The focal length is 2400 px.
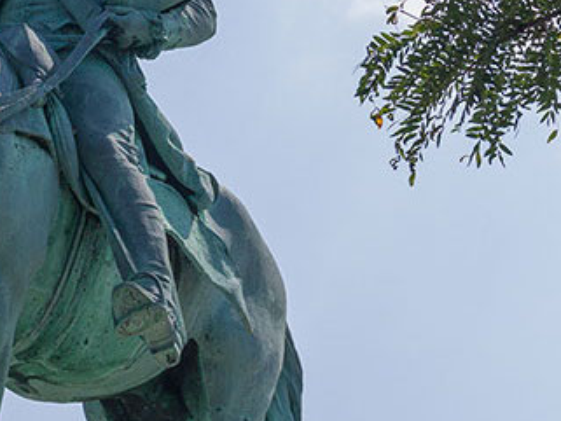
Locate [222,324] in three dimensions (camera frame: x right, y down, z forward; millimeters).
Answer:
(-215, 422, 8929)

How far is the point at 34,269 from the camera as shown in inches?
313

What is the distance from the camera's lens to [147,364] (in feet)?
28.2

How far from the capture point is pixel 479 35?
5915 millimetres

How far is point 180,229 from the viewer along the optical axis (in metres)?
8.69

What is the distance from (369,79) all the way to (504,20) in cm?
37

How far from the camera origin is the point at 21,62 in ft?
27.1

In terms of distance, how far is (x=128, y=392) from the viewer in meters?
9.20

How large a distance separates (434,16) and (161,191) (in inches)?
114

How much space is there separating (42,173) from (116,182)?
261 millimetres

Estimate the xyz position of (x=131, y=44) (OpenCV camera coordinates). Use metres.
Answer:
(-0.54, -0.60, 8.68)

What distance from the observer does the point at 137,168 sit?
325 inches

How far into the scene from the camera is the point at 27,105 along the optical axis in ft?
26.2

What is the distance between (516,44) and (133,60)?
120 inches

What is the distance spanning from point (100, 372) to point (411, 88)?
113 inches

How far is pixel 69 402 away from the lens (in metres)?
8.89

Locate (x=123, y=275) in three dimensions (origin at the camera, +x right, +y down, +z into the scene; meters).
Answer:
(-0.53, 0.22, 8.02)

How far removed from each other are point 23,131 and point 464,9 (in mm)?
2454
